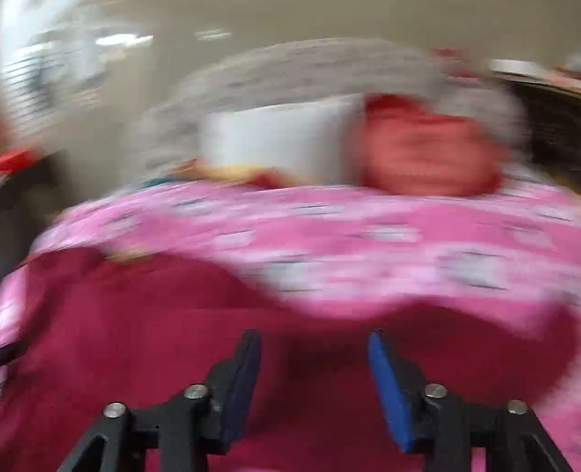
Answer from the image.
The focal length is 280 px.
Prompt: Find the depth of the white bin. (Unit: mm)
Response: Not in view

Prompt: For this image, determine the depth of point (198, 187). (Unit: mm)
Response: 500

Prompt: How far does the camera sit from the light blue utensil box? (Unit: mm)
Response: Not in view

